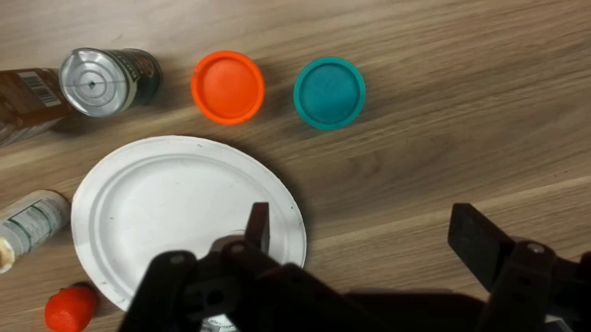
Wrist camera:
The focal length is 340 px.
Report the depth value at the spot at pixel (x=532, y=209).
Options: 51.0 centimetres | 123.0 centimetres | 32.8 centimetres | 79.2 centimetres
32.8 centimetres
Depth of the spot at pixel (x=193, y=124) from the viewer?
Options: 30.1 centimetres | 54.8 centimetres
30.1 centimetres
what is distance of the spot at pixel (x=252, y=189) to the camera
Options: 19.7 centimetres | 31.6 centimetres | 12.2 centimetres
31.6 centimetres
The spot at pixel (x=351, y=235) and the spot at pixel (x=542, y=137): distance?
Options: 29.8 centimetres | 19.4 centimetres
19.4 centimetres
